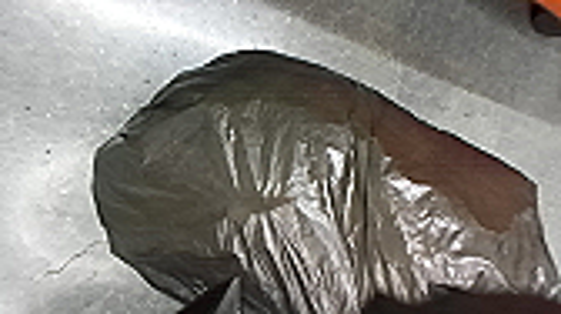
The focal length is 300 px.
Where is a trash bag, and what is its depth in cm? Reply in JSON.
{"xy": [275, 185], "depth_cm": 17.9}
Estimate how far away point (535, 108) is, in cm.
67.3
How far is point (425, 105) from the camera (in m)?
0.526
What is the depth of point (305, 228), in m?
0.178
